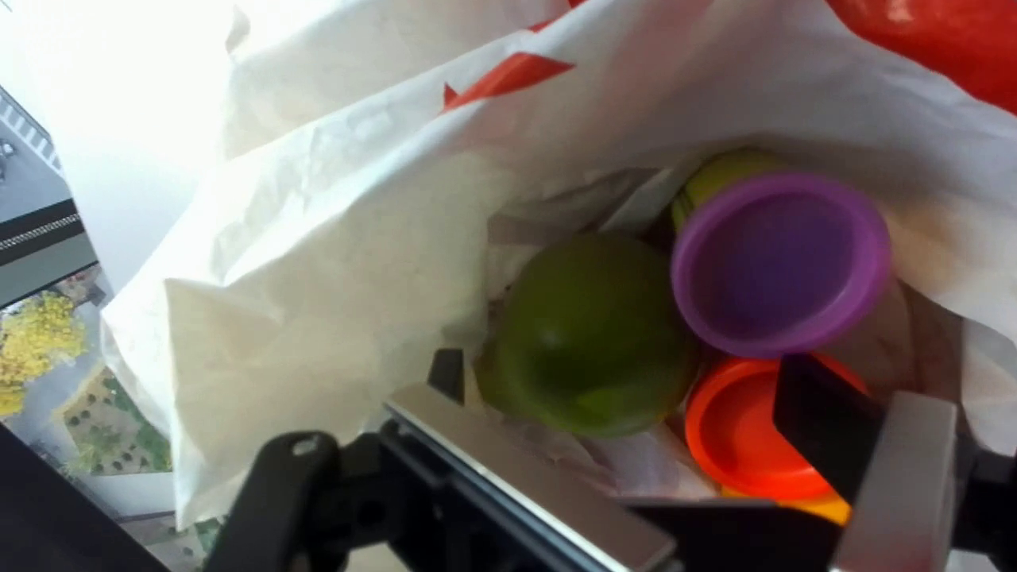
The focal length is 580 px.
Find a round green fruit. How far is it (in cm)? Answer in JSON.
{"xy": [600, 333], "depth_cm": 15.8}
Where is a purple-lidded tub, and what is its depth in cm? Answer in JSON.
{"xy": [778, 265], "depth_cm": 14.3}
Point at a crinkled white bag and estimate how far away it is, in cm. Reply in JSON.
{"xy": [334, 262], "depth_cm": 13.0}
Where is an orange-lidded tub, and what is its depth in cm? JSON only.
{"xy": [751, 434], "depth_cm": 17.3}
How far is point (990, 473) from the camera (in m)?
0.11
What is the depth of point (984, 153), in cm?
12.3
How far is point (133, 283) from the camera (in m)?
0.14
